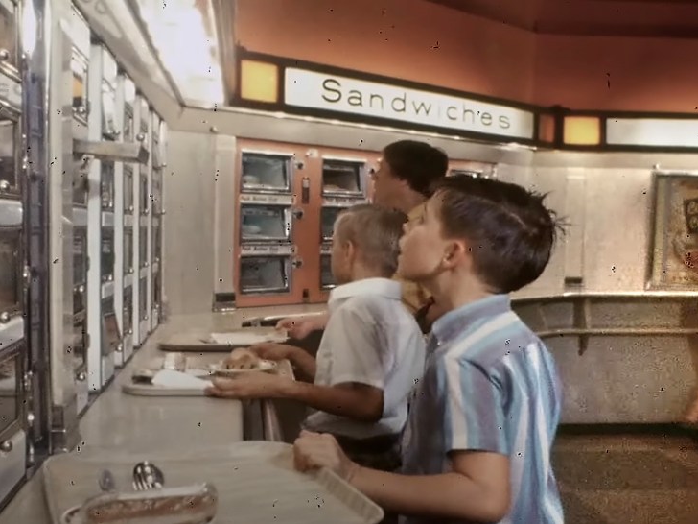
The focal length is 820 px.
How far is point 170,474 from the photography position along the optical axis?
123 centimetres

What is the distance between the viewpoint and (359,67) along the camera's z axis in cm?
476

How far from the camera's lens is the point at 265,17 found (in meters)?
4.21

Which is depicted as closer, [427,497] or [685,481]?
[427,497]

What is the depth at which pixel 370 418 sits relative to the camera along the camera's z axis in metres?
1.97

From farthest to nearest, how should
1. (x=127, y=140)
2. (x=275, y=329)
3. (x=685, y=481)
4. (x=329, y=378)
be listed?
(x=685, y=481) → (x=275, y=329) → (x=127, y=140) → (x=329, y=378)

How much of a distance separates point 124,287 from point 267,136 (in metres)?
1.92

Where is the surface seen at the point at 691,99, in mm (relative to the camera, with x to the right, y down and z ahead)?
(2459, -1169, 6050)

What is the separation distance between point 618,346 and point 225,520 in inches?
161

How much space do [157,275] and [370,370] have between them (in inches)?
64.9

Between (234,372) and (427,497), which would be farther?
(234,372)

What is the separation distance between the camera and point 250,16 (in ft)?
13.6

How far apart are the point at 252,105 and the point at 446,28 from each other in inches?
82.1

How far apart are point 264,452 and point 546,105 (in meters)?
5.04

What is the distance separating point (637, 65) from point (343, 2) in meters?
2.49

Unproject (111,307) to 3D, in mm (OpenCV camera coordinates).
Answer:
(-641, 123, 2186)

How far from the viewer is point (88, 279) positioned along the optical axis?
6.39 feet

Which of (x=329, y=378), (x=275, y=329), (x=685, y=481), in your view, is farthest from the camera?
(x=685, y=481)

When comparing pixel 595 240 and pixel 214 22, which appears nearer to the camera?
pixel 214 22

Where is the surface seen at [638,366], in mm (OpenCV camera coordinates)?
(1649, 595, 4796)

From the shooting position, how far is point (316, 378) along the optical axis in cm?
205

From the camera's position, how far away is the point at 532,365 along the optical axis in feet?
4.10

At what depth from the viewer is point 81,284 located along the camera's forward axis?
179cm
